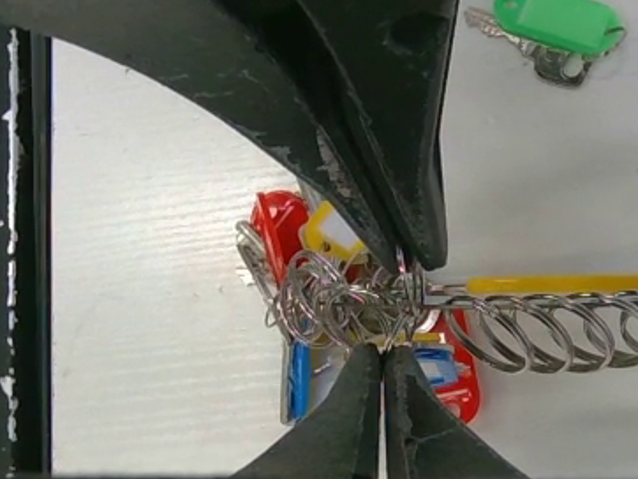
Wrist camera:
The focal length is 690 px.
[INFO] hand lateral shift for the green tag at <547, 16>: right by 6.0 centimetres
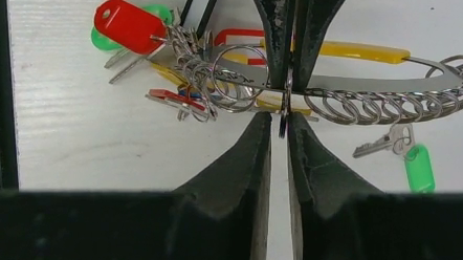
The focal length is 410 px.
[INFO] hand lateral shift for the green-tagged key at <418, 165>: right by 10.5 centimetres
